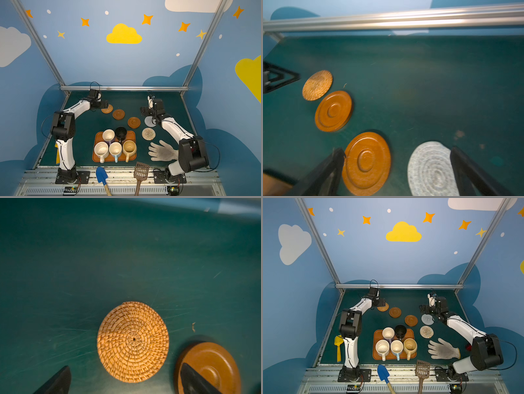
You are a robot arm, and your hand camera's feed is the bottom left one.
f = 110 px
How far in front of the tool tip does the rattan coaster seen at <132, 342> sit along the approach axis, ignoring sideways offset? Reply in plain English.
In the pointing direction, the distance still to close between the jaws and the rattan coaster seen at <132, 342> is 58 mm.
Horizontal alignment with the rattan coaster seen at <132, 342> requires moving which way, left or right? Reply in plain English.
To grasp the rattan coaster seen at <132, 342>, the jaws have to slide right.
